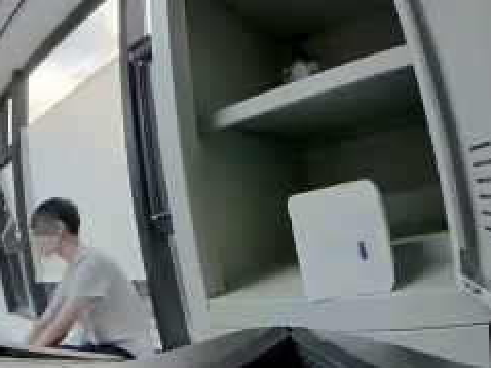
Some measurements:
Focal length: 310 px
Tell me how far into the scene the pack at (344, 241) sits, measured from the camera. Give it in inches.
Around 9.5 in
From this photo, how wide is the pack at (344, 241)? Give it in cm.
Around 7.6 cm
